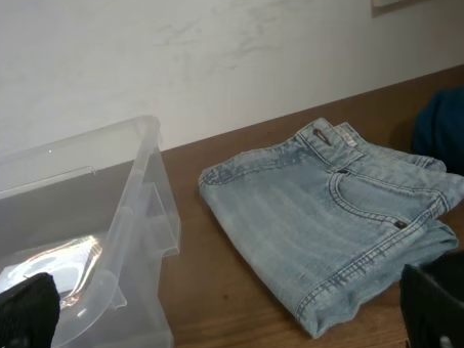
After flipping this image so top swaps with bottom, is the jeans at x=328, y=202 on the left or right?
Options: left | right
right
If this photo were rotated a quarter turn clockwise, which part would the container at x=61, y=210 end up in, top or bottom?
Options: top | bottom
top
